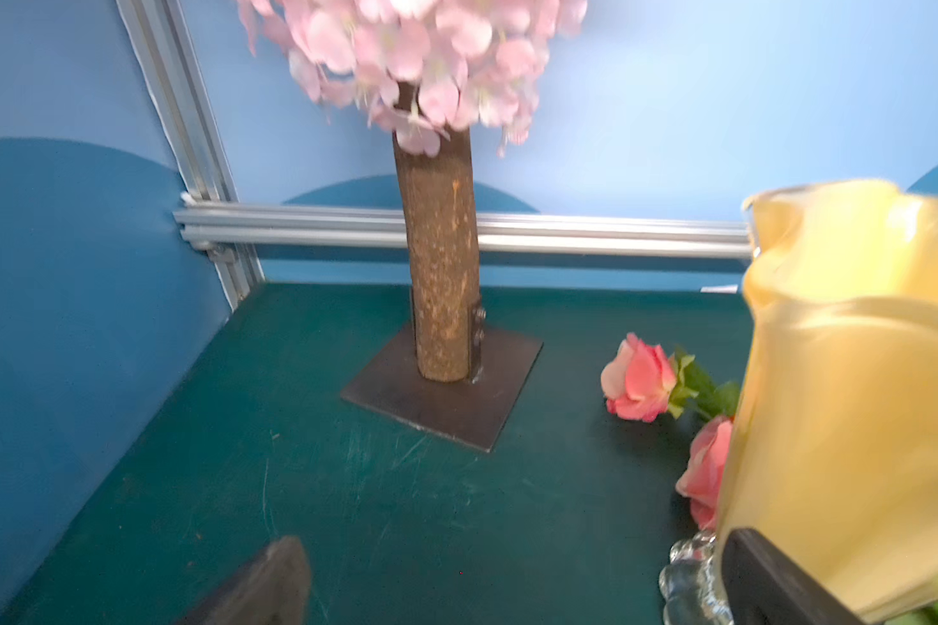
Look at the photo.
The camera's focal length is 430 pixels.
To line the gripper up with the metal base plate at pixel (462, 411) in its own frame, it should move 0.044 meters to the left and 0.150 meters down.
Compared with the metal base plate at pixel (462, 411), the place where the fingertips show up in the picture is lower.
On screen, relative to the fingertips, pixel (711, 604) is lower.
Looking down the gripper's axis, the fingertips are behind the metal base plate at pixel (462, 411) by 0.204 meters.
